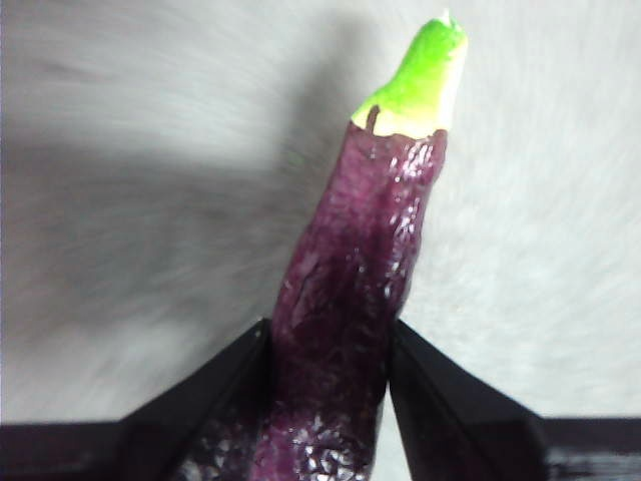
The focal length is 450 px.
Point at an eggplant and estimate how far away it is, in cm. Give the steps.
Location: (346, 283)
Edges: (301, 236), (413, 262)
Apparent span = √((413 − 301)² + (262 − 236)²) = 115 px
Actual span ≈ 2.9 cm
Distance = focal length × actual span ÷ apparent span = 450 × 2.9 ÷ 115 = 11.3 cm
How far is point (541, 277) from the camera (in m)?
0.173
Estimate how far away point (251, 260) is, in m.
0.164
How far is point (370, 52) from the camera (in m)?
0.150
